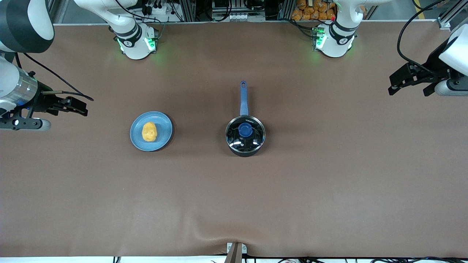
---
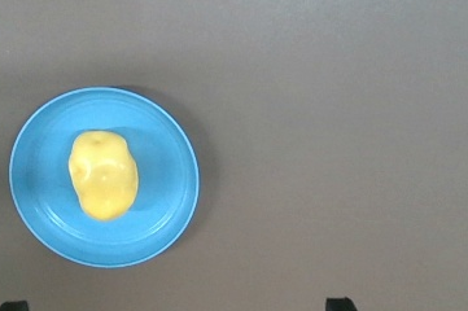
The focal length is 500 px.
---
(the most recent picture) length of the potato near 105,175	91 millimeters.
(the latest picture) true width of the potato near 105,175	63 millimeters.
